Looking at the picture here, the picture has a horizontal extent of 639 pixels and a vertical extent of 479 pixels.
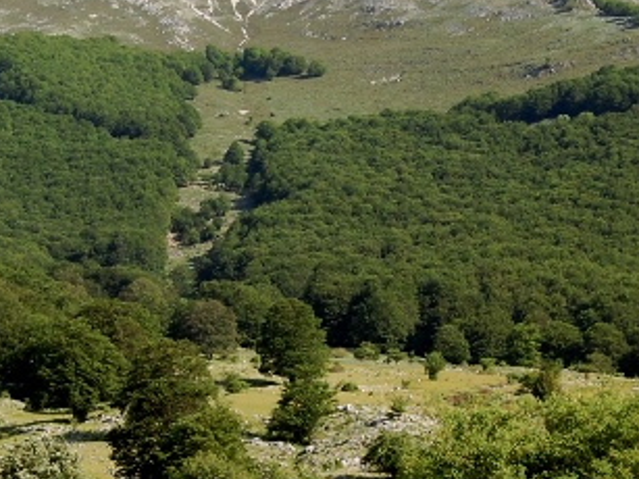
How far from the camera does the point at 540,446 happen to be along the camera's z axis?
78.5 feet

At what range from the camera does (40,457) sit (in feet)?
205

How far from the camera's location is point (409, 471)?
2393 centimetres

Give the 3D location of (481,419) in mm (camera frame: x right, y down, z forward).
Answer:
(3163, 3545, 24779)

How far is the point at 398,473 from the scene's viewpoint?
24924 mm

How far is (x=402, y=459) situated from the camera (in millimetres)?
24570

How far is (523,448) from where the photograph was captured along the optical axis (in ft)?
77.7

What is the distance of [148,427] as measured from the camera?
70.0 m

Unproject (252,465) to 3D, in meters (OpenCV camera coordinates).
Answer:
(-3.79, 12.84, 70.51)

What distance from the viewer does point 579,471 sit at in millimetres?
23520

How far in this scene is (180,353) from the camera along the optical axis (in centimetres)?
7876
